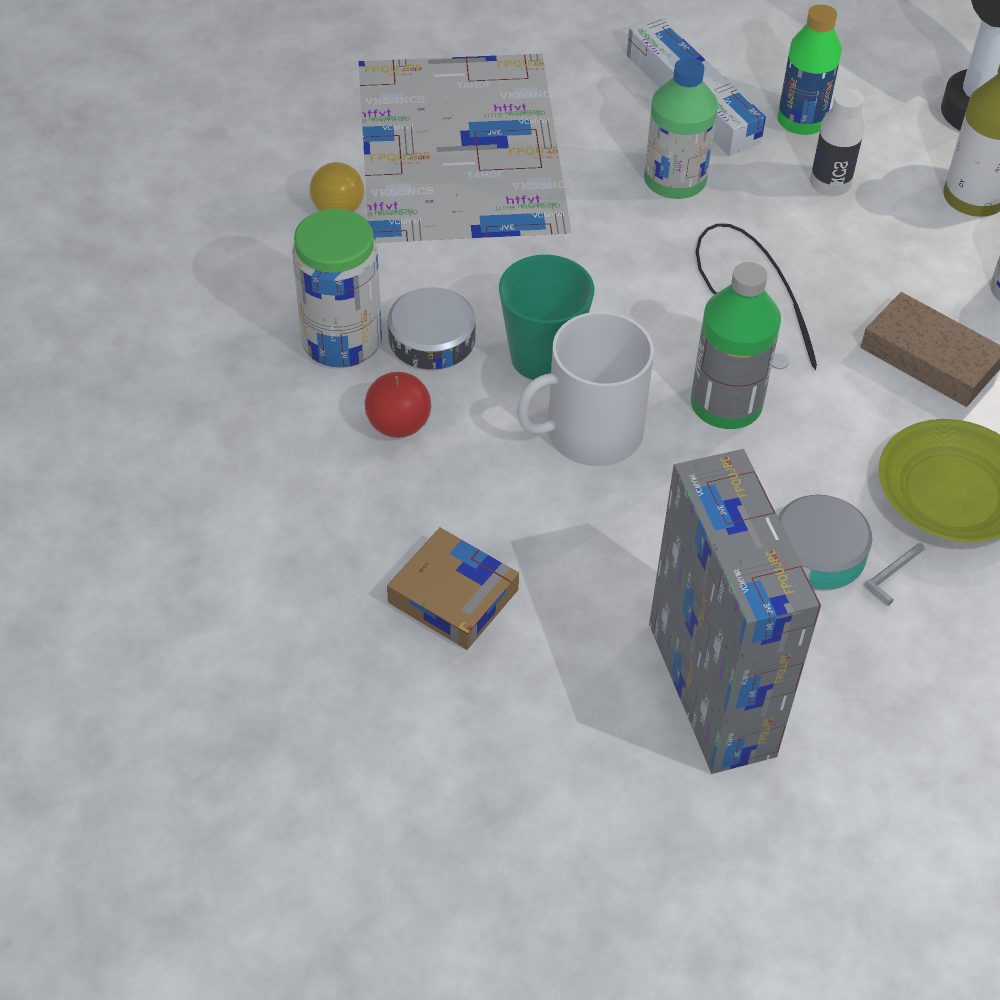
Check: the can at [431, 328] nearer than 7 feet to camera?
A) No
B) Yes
B) Yes
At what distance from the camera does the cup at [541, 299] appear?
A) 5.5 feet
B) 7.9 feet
A) 5.5 feet
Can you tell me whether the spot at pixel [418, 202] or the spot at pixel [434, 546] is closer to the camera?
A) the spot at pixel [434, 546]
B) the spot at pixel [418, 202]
A) the spot at pixel [434, 546]
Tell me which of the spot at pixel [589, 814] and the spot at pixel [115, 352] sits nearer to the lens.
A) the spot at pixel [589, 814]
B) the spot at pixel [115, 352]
A) the spot at pixel [589, 814]
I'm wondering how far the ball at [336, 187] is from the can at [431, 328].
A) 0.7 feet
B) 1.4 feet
A) 0.7 feet
